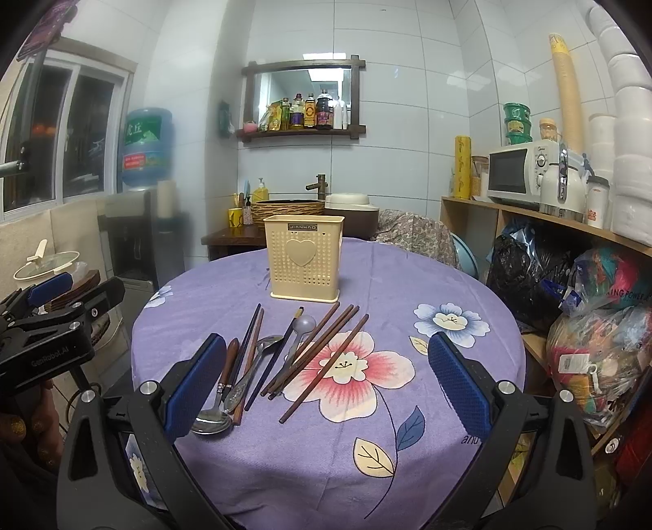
Q: How far are the point at <438, 204> and the point at <374, 187> from each other?
Options: 41.8 centimeters | 11.4 centimeters | 21.9 centimeters | 79.9 centimeters
A: 41.8 centimeters
Q: How far are the point at <466, 177> and the point at <201, 238> from each other?
Options: 143.1 centimeters | 65.6 centimeters | 681.7 centimeters | 312.3 centimeters
A: 143.1 centimeters
Q: How far are the point at <310, 245> and the point at <167, 231> from each other?
Options: 85.3 centimeters | 43.4 centimeters | 167.4 centimeters | 328.6 centimeters
A: 85.3 centimeters
Q: Compute the depth of the point at <438, 204> in camera coordinates.
Options: 141.5 centimeters | 73.9 centimeters
A: 141.5 centimeters
Q: From the camera, how far is the point at <466, 177>?
Options: 54.7 centimeters | 115.3 centimeters
A: 115.3 centimeters
